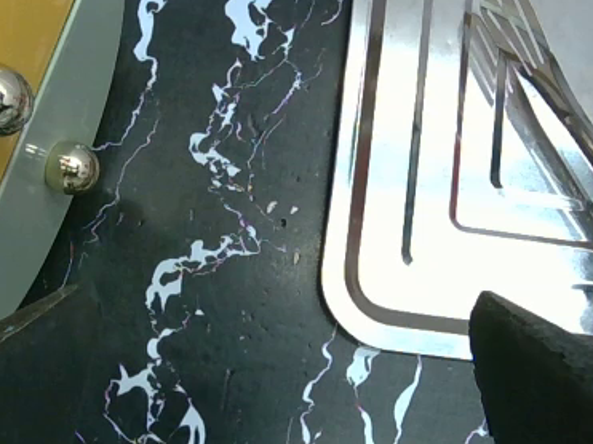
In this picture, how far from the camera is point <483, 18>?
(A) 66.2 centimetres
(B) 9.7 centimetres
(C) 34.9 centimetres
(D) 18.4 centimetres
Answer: (C) 34.9 centimetres
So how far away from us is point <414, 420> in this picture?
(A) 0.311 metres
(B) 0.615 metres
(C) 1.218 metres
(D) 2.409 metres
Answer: (A) 0.311 metres
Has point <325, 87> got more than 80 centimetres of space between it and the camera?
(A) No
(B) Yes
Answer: (A) No
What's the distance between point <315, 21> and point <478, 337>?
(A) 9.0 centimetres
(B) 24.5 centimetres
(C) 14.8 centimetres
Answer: (B) 24.5 centimetres
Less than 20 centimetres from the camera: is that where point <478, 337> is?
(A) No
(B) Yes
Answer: (B) Yes
